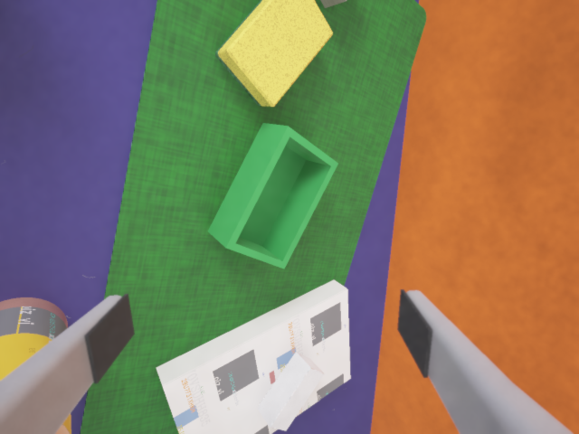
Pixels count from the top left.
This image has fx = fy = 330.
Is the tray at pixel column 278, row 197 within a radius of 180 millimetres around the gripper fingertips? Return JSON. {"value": false}
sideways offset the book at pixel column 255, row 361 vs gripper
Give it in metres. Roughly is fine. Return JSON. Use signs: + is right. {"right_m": -0.03}
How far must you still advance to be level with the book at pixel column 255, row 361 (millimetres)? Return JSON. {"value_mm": 213}
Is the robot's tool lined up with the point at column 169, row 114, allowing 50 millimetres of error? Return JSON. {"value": false}
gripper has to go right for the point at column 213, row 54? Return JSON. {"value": false}
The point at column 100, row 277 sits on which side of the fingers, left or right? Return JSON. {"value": "left"}
